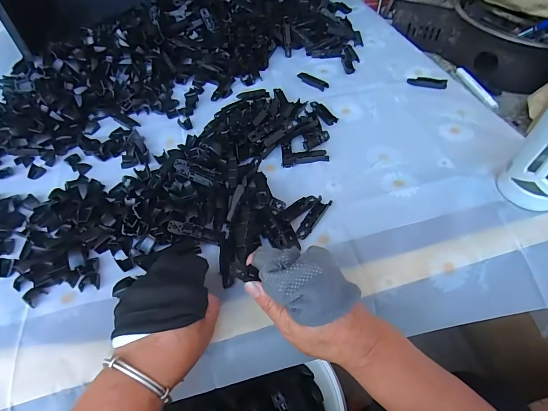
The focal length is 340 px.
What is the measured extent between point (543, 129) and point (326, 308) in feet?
1.040

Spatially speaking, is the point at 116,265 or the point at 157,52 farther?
the point at 157,52

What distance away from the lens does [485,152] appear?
489 millimetres

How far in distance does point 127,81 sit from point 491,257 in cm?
60.1

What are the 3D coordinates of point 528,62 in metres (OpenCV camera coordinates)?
(0.510, -0.286, 0.676)

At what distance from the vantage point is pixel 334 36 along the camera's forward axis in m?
0.664

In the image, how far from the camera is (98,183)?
0.466m

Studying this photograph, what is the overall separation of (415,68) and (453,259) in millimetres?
404

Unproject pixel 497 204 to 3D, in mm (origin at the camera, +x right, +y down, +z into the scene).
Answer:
(269, -1, 408)

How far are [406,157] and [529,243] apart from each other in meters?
0.180

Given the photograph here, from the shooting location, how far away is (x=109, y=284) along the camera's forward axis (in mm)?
375

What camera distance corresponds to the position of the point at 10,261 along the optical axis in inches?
15.53

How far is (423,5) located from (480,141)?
46.2 cm

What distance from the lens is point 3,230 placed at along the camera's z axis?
16.74 inches

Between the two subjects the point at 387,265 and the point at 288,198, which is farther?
the point at 288,198

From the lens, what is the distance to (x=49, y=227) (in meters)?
0.421

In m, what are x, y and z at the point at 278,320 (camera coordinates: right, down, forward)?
(0.004, 0.100, 0.292)

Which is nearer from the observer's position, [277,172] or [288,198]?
[288,198]

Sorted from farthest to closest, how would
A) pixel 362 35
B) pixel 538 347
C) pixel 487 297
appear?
1. pixel 362 35
2. pixel 538 347
3. pixel 487 297

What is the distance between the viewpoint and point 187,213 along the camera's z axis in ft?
1.351

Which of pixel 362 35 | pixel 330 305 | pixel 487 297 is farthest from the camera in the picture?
pixel 362 35

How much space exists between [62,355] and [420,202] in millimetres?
430

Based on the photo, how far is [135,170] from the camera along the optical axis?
476 mm
